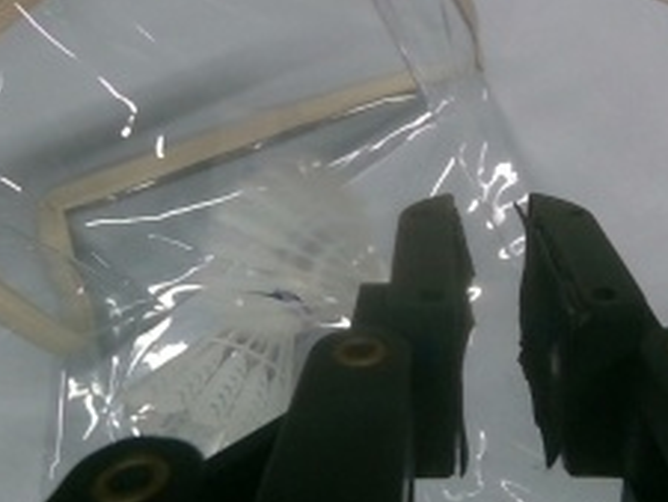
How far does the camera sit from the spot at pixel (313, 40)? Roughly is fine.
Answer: 31 cm.
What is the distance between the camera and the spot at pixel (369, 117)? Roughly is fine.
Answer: 30 cm.
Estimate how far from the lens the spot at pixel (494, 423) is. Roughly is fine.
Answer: 27 cm.
